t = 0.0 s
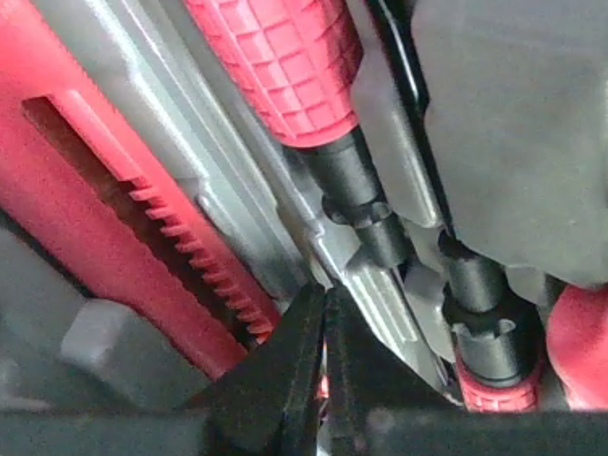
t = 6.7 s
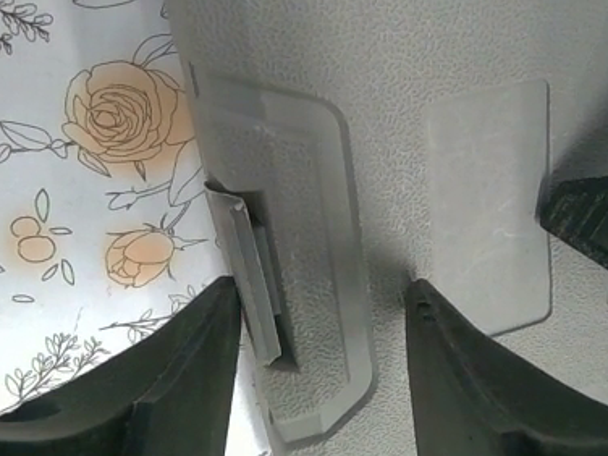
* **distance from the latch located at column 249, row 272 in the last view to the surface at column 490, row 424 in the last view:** 0.076 m
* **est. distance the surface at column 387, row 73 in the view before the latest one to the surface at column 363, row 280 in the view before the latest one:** 0.067 m
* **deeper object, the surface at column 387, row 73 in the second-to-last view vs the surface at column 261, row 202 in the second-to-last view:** the surface at column 261, row 202 in the second-to-last view
